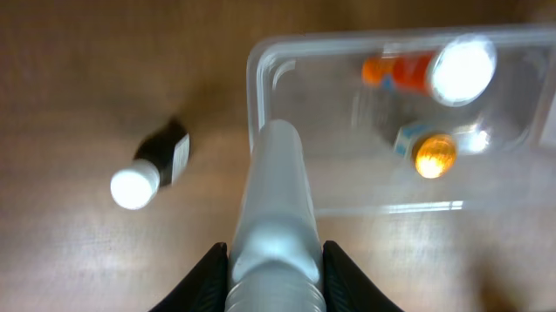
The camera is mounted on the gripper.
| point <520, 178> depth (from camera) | 335 mm. |
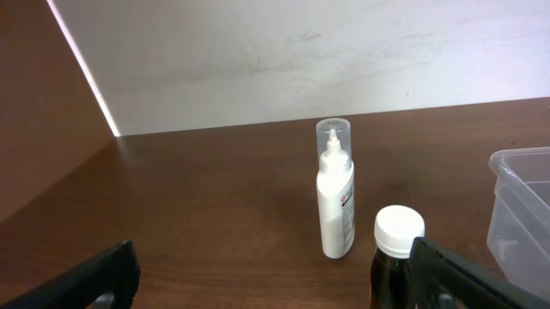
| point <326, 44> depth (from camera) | 556 mm. |
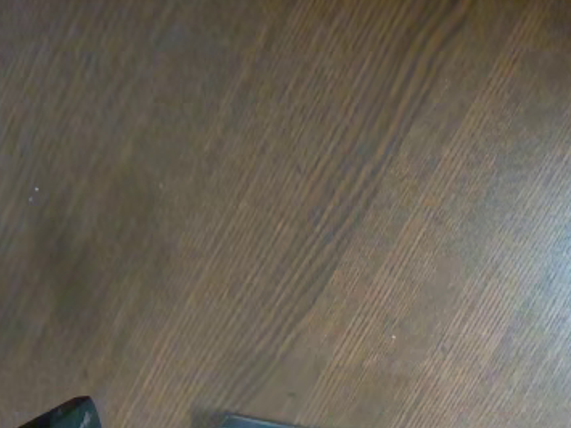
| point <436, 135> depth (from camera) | 278 mm. |
